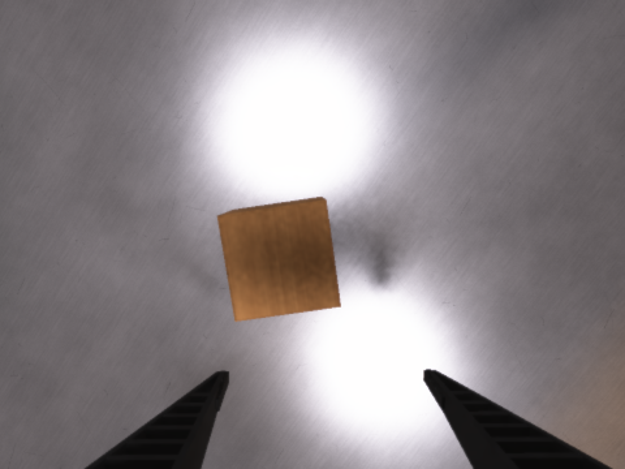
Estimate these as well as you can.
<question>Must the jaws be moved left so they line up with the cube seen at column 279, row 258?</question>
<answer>Yes.</answer>
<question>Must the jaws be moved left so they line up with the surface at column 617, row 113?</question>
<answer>No.</answer>
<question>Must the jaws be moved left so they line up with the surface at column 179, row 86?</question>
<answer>Yes.</answer>
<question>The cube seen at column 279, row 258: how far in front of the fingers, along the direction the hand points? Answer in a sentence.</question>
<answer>In the pointing direction, the distance still to close between the jaws and the cube seen at column 279, row 258 is 0.7 centimeters.</answer>
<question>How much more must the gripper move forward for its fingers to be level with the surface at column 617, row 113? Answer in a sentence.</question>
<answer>Measured along the approach axis, the fingertips are short of the surface at column 617, row 113 by 5.1 centimeters.</answer>
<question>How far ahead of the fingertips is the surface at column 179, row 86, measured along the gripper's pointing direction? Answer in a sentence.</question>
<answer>Looking down the gripper's axis, the fingertips are behind the surface at column 179, row 86 by 5.3 centimeters.</answer>
